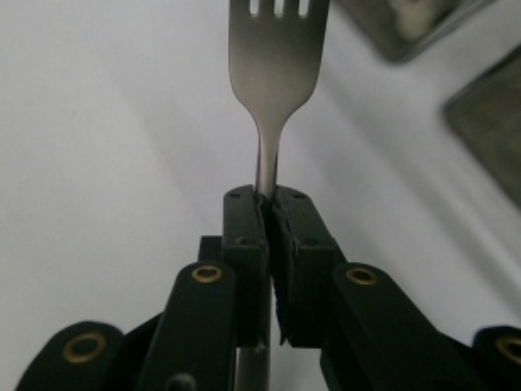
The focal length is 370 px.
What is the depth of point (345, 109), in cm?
16.2
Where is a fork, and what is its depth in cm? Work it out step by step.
Pixel: (274, 39)
Endpoints: (271, 197), (279, 14)
Apparent span = sqrt((279 - 271)^2 + (197 - 14)^2) = 183 px
Actual span: about 4.6 cm
Depth = focal length * actual span / apparent span = 370 * 4.6 / 183 = 9.3 cm
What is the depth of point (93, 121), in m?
0.165
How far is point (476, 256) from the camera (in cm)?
14.9
